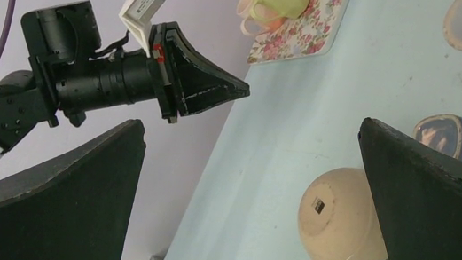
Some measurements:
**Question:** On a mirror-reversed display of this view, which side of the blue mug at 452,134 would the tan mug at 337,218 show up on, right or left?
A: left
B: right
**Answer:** B

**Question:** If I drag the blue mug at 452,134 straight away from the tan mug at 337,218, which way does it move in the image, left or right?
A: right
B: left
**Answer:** A

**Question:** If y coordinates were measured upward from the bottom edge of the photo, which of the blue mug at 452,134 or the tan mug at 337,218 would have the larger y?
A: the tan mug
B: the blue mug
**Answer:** B

